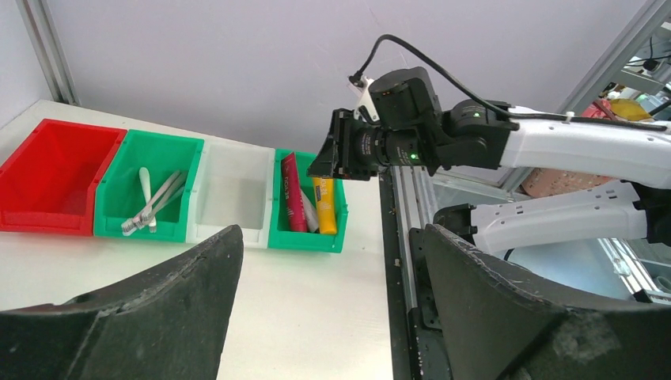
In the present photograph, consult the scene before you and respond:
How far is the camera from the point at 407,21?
2.016 feet

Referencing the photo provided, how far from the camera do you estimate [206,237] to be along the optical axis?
50.8 centimetres

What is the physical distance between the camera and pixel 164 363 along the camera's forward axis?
0.266 feet

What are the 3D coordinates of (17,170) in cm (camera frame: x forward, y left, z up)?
(47.4, 45.1, 2.9)

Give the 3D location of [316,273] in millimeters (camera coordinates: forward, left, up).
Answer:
(554, 35, -134)

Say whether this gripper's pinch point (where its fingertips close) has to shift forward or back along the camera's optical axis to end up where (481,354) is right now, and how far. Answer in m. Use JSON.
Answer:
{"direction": "back", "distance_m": 0.058}

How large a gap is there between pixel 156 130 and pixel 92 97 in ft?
0.588

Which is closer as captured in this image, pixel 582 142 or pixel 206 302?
pixel 206 302

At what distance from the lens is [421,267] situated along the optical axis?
59.9 cm

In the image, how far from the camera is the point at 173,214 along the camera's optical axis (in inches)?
21.73

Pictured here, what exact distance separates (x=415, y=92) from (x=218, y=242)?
0.319 m

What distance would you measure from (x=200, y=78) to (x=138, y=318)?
0.713 metres

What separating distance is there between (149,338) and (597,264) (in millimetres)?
913

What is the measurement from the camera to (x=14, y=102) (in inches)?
23.93

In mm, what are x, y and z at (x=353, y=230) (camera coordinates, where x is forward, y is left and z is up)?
(638, -30, -74)

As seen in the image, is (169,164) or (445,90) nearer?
(169,164)

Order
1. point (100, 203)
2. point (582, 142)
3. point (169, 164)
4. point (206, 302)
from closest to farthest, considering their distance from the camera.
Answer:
point (206, 302)
point (582, 142)
point (100, 203)
point (169, 164)

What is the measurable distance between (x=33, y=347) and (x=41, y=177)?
2.051ft

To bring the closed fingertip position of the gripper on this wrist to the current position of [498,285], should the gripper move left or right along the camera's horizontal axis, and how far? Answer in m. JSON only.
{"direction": "right", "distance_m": 0.041}

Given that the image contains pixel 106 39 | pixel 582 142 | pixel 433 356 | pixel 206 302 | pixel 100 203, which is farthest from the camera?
pixel 106 39

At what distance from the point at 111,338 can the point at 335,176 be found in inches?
17.52

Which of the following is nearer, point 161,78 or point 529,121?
point 529,121

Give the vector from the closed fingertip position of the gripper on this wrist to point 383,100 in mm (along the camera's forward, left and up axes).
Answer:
(246, -55, 123)

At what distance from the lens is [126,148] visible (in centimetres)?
54.0

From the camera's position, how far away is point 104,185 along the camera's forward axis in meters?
0.476

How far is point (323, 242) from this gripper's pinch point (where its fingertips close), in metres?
0.410

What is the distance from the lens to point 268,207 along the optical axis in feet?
1.736
